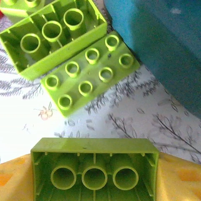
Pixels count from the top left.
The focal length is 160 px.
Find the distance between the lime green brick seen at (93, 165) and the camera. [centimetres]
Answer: In camera coordinates, the lime green brick seen at (93, 165) has a depth of 8 centimetres.
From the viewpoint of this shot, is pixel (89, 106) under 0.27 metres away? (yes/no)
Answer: yes
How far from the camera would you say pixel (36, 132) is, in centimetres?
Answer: Measured from the camera, pixel (36, 132) is 12 centimetres away.
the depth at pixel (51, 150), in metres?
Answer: Pixel (51, 150) lies at roughly 0.08 metres from the camera.
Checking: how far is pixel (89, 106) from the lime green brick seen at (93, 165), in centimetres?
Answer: Pixel (89, 106) and the lime green brick seen at (93, 165) are 5 centimetres apart.
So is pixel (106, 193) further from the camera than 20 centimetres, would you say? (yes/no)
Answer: no
